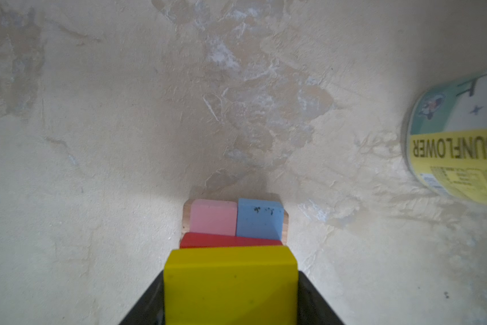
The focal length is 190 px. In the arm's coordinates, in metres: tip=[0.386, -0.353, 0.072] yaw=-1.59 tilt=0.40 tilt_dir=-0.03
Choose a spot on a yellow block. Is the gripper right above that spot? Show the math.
Yellow block: at (232, 288)
Going straight down, the gripper lands at: (230, 265)
Error right in the image ≈ 0.001 m
Error up in the image ≈ -0.004 m
Image right, in the arm's axes = (cos(yaw), sin(yaw)) = (cos(-1.59), sin(-1.59)) = (-0.019, -1.000)
Image up, in the arm's axes = (-sin(yaw), cos(yaw)) = (1.000, -0.019)
Move = error right * image right + error up * image up = 0.001 * (-0.019, -1.000) + (-0.004) * (1.000, -0.019) = (-0.004, -0.001) m
New position = tip + move = (0.386, -0.353) + (-0.004, -0.001) = (0.382, -0.354) m
Distance to move = sqrt((-0.004)^2 + (-0.001)^2) = 0.004 m
Lined up (within 0.02 m)? 0.004 < 0.02, so yes
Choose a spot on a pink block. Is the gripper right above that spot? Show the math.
Pink block: at (213, 215)
Going straight down, the gripper lands at: (230, 265)
Error right in the image ≈ -0.011 m
Error up in the image ≈ 0.013 m
Image right, in the arm's axes = (cos(yaw), sin(yaw)) = (cos(-1.59), sin(-1.59)) = (-0.019, -1.000)
Image up, in the arm's axes = (-sin(yaw), cos(yaw)) = (1.000, -0.019)
Move = error right * image right + error up * image up = -0.011 * (-0.019, -1.000) + 0.013 * (1.000, -0.019) = (0.013, 0.011) m
New position = tip + move = (0.386, -0.353) + (0.013, 0.011) = (0.399, -0.342) m
Distance to move = sqrt(0.013^2 + 0.011^2) = 0.017 m
Lined up (within 0.02 m)? 0.017 < 0.02, so yes
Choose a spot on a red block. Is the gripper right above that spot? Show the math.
Red block: at (194, 240)
Going straight down, the gripper lands at: (230, 265)
Error right in the image ≈ -0.021 m
Error up in the image ≈ 0.004 m
Image right, in the arm's axes = (cos(yaw), sin(yaw)) = (cos(-1.59), sin(-1.59)) = (-0.019, -1.000)
Image up, in the arm's axes = (-sin(yaw), cos(yaw)) = (1.000, -0.019)
Move = error right * image right + error up * image up = -0.021 * (-0.019, -1.000) + 0.004 * (1.000, -0.019) = (0.004, 0.021) m
New position = tip + move = (0.386, -0.353) + (0.004, 0.021) = (0.390, -0.332) m
Distance to move = sqrt(0.004^2 + 0.021^2) = 0.021 m
Lined up (within 0.02 m)? 0.021 >= 0.02, so no
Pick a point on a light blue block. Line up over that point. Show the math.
Light blue block: at (261, 215)
Going straight down, the gripper lands at: (230, 265)
Error right in the image ≈ 0.019 m
Error up in the image ≈ 0.013 m
Image right, in the arm's axes = (cos(yaw), sin(yaw)) = (cos(-1.59), sin(-1.59)) = (-0.019, -1.000)
Image up, in the arm's axes = (-sin(yaw), cos(yaw)) = (1.000, -0.019)
Move = error right * image right + error up * image up = 0.019 * (-0.019, -1.000) + 0.013 * (1.000, -0.019) = (0.013, -0.019) m
New position = tip + move = (0.386, -0.353) + (0.013, -0.019) = (0.399, -0.372) m
Distance to move = sqrt(0.013^2 + (-0.019)^2) = 0.023 m
Lined up before moving (within 0.02 m)? 0.023 >= 0.02, so no
